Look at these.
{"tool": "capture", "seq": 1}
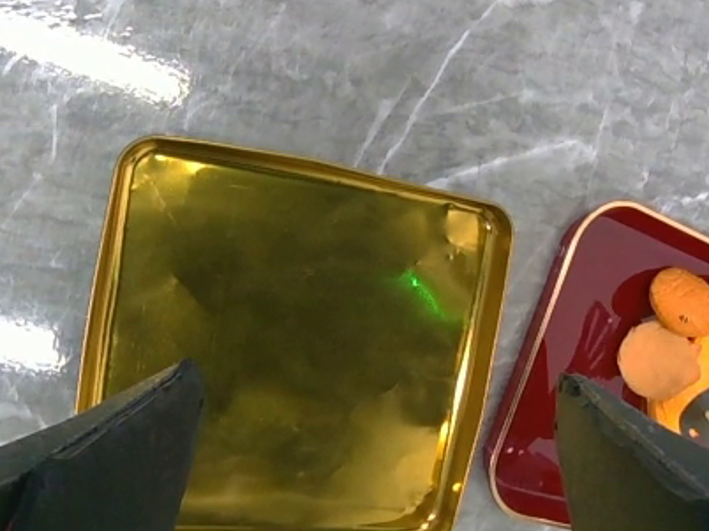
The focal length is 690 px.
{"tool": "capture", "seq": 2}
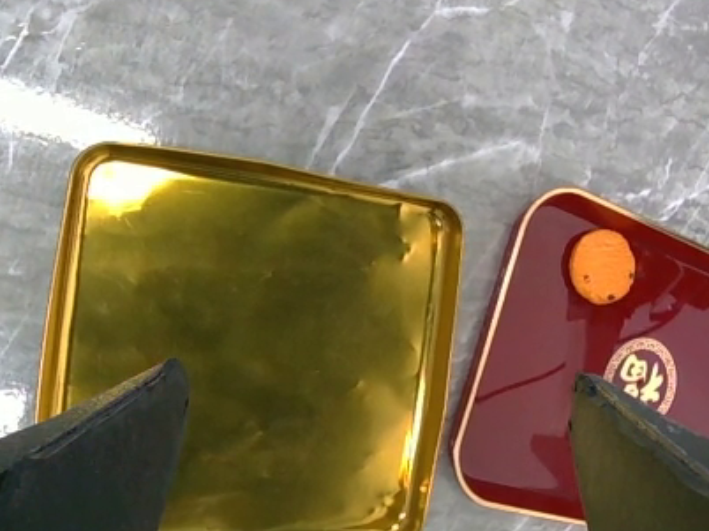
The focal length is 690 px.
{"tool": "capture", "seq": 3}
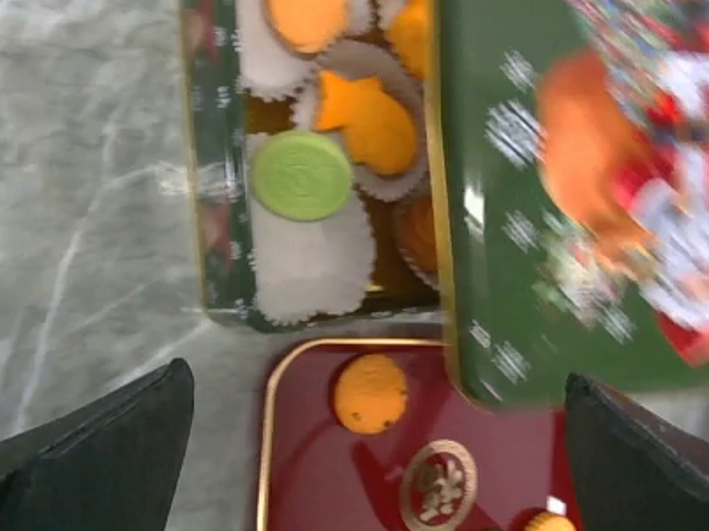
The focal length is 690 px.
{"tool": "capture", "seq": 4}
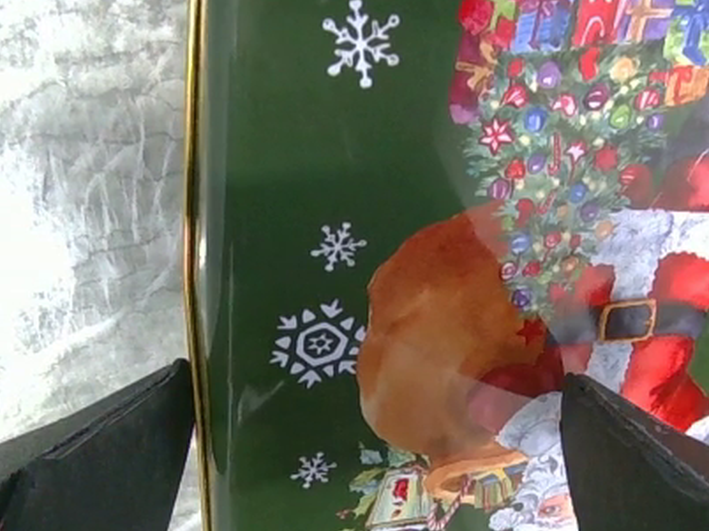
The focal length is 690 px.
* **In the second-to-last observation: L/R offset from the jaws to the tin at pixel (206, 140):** 7.6 cm to the left.
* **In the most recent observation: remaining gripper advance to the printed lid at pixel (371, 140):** 1.1 cm.
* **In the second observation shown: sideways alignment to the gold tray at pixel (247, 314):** 6.6 cm to the left.
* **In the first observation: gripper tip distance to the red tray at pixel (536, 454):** 23.6 cm.
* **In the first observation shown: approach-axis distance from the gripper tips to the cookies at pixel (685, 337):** 13.4 cm.
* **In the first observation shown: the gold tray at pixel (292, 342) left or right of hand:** Left.
